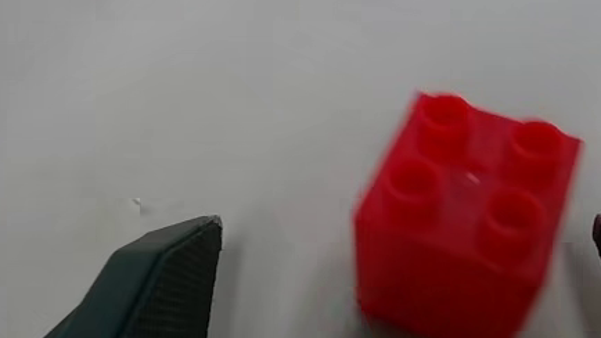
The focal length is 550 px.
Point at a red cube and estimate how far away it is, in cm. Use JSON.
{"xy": [468, 222], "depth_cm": 8.4}
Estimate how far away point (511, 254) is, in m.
0.079
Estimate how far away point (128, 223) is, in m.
0.119
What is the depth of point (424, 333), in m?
0.101
